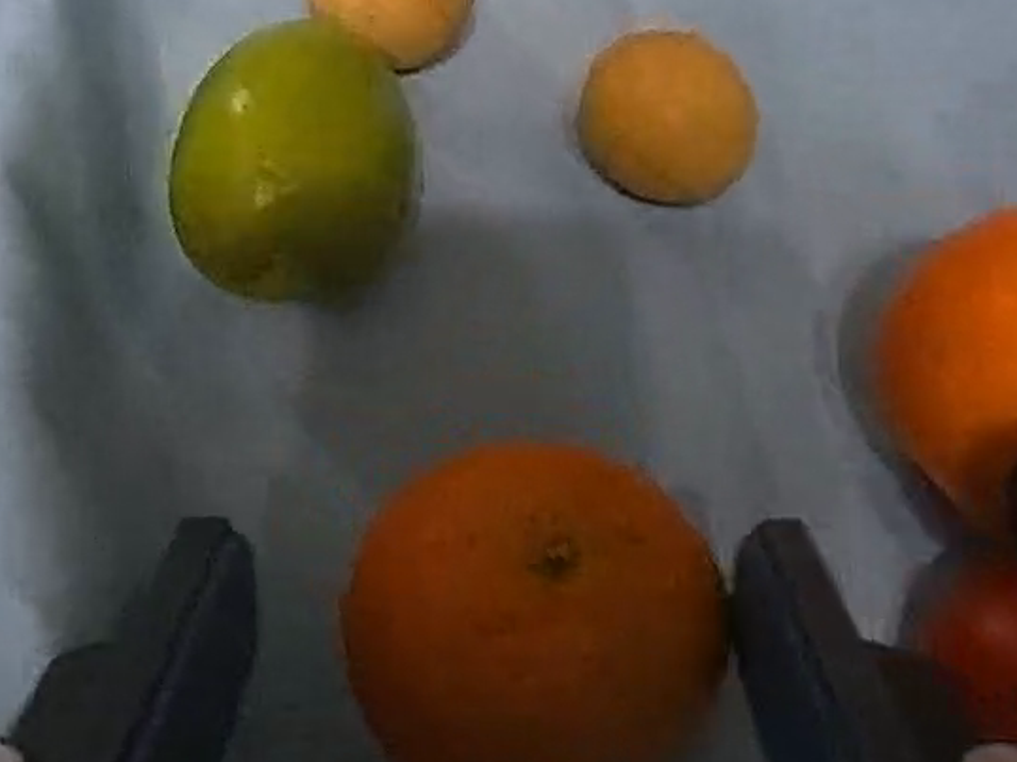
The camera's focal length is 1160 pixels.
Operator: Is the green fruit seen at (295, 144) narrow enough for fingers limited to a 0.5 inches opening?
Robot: No.
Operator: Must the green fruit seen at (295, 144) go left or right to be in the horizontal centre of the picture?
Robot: Right.
